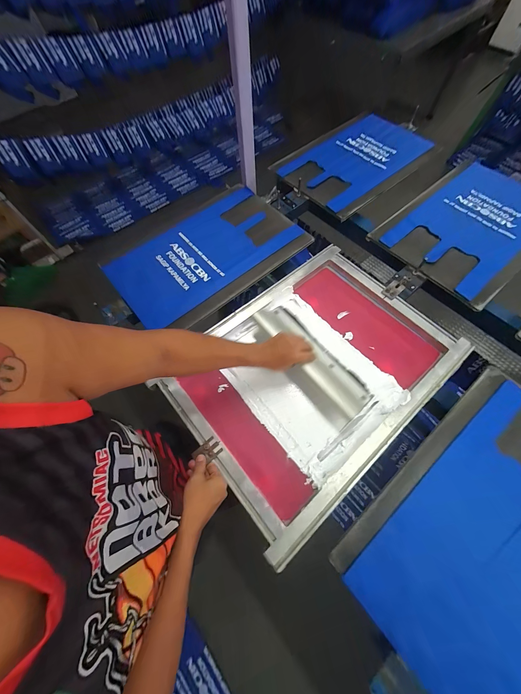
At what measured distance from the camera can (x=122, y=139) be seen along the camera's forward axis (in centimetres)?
185.0

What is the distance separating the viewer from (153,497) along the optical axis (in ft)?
1.073

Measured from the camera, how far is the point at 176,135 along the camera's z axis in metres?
2.155

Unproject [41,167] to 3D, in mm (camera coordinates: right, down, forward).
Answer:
(-1456, -1190, 1630)

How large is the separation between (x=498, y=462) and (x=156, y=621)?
2.926 feet

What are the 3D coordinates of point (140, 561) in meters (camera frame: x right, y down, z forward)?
(-0.131, 0.233, 0.263)

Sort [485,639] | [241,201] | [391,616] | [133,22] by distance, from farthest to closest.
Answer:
[133,22], [241,201], [391,616], [485,639]

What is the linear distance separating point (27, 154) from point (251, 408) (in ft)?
7.309

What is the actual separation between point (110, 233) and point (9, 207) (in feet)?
1.990

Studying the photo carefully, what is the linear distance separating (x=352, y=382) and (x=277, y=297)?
30.3cm

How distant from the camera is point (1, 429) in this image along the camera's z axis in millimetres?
171

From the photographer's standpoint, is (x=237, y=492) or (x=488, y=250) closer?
(x=237, y=492)

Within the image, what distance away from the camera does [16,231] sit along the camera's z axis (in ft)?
5.854

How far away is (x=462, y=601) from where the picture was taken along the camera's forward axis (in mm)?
493

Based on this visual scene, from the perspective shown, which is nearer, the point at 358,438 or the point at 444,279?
the point at 358,438

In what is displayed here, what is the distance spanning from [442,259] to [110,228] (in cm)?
240.6

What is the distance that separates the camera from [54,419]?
0.663 feet

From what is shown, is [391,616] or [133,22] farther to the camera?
[133,22]

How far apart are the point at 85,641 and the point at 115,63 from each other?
2855 mm

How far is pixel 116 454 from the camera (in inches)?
9.94

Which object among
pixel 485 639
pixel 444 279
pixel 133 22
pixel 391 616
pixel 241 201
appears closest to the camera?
pixel 485 639

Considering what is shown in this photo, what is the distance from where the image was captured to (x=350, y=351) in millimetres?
635

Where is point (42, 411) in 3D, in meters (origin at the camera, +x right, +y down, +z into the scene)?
(-0.174, 0.052, 0.194)
